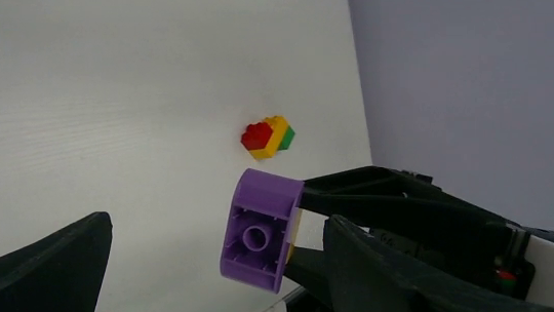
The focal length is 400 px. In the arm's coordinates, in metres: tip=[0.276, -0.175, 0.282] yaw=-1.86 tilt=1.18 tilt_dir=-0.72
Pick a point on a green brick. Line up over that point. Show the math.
Green brick: pixel (288, 137)
Where the gripper would land: (1, 220)
Offset right in the picture ≈ 0.351 m
Offset up in the picture ≈ 0.121 m
Picture right, in the arm's axes = (cos(yaw), sin(yaw)) = (cos(-1.86), sin(-1.86)) = (-0.285, -0.958)
Picture up, in the arm's axes = (-sin(yaw), cos(yaw)) = (0.958, -0.285)
Move = offset right · picture right + offset up · picture up = 0.351 · (-0.285, -0.958) + 0.121 · (0.958, -0.285) = (0.016, -0.371) m
Target = tip + move = (0.276, -0.175) + (0.016, -0.371) = (0.292, -0.546) m
Length of the move = √(0.016² + (-0.371)²) = 0.371 m
Lined up before the move (within 0.02 m)? 0.371 ≥ 0.02, so no
